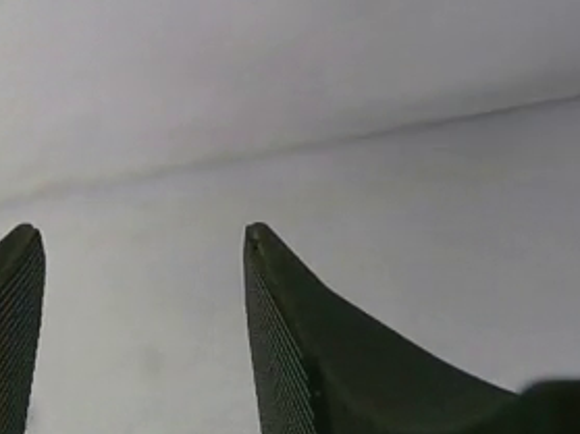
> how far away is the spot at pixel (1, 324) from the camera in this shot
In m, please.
Around 0.109 m.
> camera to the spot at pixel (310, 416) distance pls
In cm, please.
About 8.3 cm from the camera.
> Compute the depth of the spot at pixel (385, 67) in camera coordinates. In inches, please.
7.8 in or so.
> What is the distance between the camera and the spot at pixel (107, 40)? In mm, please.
Close to 229 mm.
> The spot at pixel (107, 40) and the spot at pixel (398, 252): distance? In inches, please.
Around 4.0 in.
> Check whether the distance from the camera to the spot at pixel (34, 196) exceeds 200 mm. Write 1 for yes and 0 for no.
1
